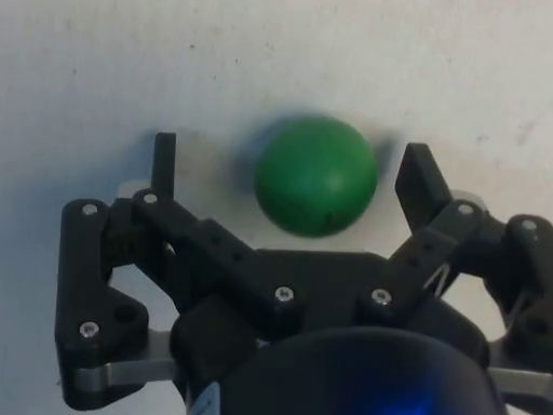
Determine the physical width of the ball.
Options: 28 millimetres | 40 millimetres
40 millimetres
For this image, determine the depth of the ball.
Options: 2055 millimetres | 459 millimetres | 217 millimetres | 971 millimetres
217 millimetres
